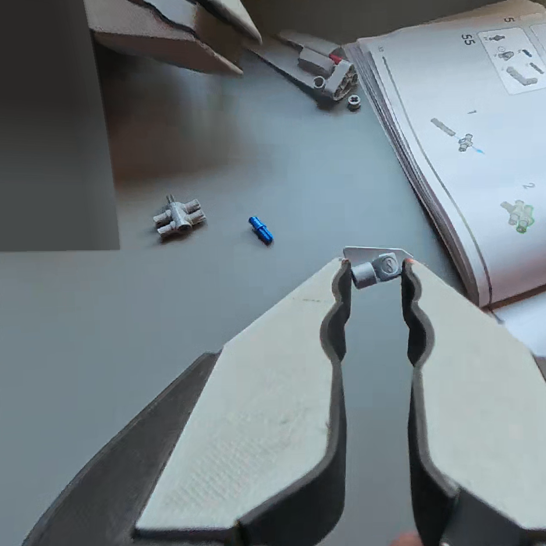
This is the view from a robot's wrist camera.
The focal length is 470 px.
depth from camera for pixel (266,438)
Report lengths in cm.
~7.7 cm
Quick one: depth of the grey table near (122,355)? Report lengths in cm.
~23.6 cm
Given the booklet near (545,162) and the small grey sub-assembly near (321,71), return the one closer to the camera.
The booklet
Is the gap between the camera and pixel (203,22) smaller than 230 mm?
No
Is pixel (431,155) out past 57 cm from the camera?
No
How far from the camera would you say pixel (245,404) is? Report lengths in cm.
~8.5 cm
